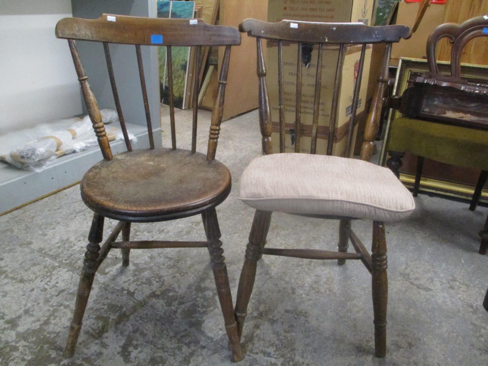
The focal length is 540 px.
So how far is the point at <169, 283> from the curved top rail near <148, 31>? ~0.69 meters
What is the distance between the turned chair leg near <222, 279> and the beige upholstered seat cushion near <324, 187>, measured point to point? About 0.32 meters.
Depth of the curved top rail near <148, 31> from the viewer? It's roughly 1.34 meters from the lens.
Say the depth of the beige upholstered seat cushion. Depth: 1.16 meters.
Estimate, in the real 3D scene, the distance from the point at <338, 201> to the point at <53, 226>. Around 1.06 meters.
